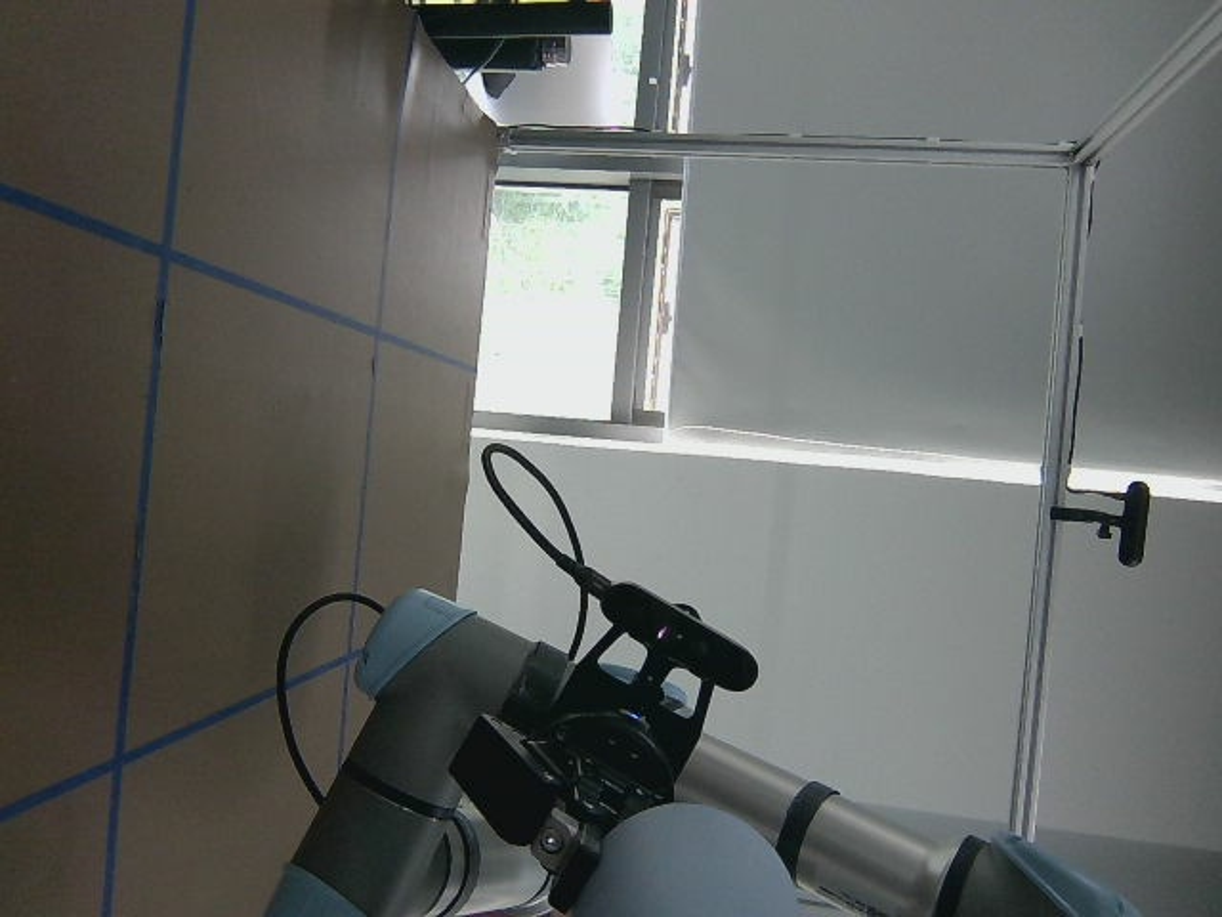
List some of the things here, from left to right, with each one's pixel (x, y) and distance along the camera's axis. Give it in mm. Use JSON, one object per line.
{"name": "black metal device", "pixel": [531, 52], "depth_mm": 1349}
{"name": "black metal device", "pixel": [611, 747], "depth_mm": 431}
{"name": "aluminum frame", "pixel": [636, 153], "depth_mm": 1448}
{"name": "black metal device", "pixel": [1131, 522], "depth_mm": 1278}

